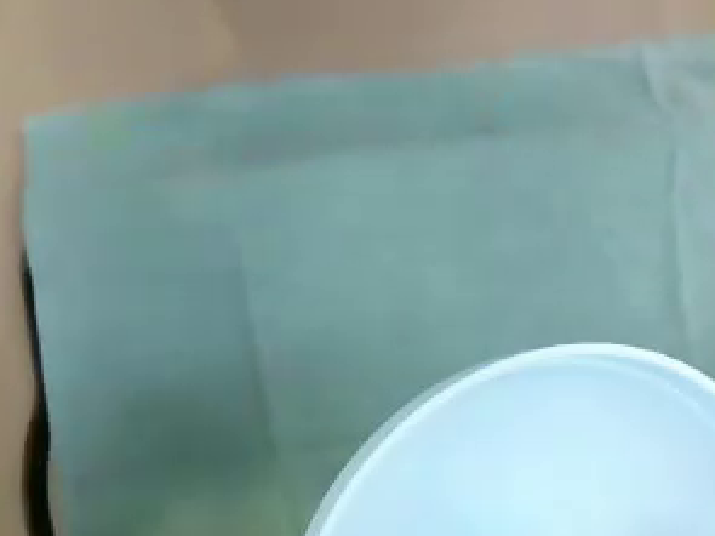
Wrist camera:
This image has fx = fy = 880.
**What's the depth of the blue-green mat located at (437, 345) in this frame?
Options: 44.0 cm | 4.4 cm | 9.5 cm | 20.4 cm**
44.0 cm

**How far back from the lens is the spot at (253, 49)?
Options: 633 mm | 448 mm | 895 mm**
448 mm

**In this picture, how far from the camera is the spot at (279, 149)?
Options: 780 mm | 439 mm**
439 mm

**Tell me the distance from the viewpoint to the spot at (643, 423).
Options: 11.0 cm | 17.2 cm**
17.2 cm

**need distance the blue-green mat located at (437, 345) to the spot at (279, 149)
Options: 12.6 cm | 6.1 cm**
12.6 cm

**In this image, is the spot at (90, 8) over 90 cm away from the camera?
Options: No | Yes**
No

